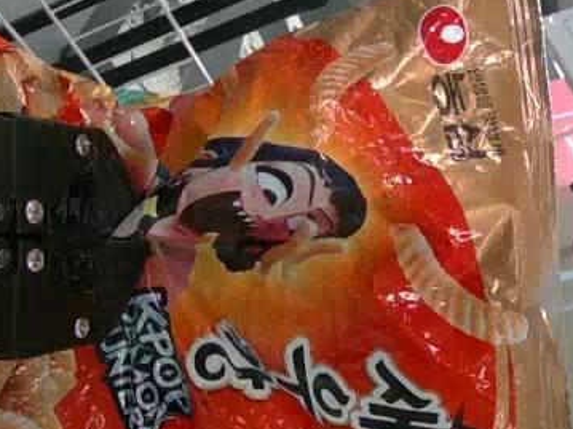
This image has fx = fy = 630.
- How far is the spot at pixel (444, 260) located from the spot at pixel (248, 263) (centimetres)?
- 5.1 centimetres
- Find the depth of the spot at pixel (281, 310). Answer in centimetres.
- 16.7 centimetres
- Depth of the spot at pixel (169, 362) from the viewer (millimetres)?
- 178 millimetres
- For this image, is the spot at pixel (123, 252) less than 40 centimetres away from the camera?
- Yes
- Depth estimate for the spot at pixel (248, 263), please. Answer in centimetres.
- 16.7 centimetres
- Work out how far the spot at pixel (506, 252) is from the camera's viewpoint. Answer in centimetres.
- 15.7 centimetres
